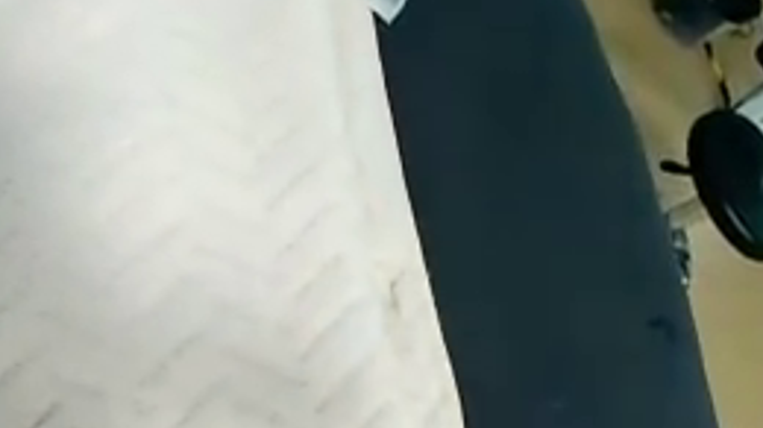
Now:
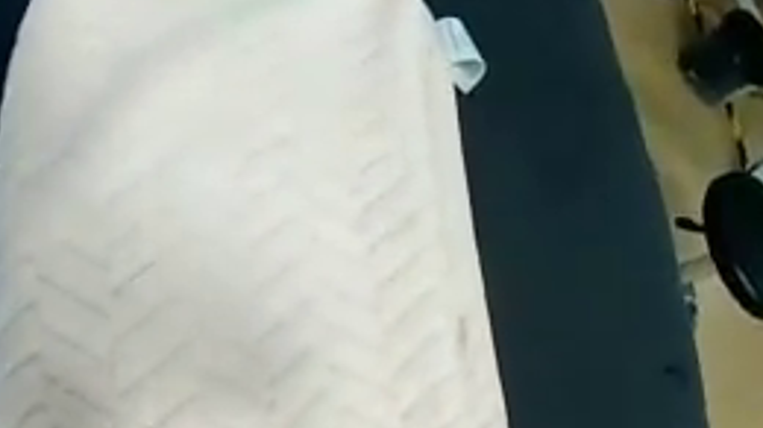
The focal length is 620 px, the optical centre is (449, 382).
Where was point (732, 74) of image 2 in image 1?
[708, 12]
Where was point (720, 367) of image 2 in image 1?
[716, 316]
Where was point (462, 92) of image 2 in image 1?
[383, 20]
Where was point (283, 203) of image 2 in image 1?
[156, 165]
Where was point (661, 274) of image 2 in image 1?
[645, 223]
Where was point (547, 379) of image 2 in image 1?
[506, 345]
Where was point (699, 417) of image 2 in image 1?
[696, 376]
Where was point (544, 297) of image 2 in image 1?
[496, 247]
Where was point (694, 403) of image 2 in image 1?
[688, 359]
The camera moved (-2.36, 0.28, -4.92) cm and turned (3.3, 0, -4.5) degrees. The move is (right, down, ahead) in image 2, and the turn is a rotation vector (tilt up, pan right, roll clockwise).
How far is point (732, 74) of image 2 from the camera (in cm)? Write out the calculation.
In image 1: (708, 12)
Lens distortion: too large to triangulate
Depth ≈ 148.0 cm
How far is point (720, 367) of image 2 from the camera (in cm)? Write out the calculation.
In image 1: (716, 316)
Lens distortion: too large to triangulate
Depth ≈ 141.5 cm
